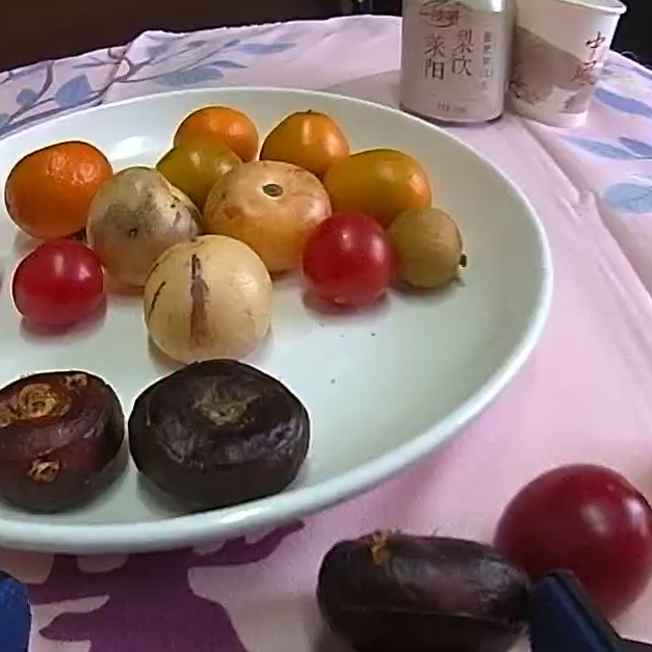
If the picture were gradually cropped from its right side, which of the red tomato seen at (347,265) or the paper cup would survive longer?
The red tomato
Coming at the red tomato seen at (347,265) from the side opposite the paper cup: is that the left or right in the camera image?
Left
